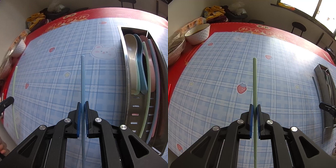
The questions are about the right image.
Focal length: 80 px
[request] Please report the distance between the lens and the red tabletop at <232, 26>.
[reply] 16.2in
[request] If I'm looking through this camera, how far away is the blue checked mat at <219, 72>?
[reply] 8.8in
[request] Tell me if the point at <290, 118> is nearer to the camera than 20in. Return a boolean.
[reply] true
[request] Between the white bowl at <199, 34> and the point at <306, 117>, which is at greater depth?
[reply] the white bowl at <199, 34>
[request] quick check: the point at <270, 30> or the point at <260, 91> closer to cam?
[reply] the point at <260, 91>
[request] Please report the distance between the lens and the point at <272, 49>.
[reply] 12.2in
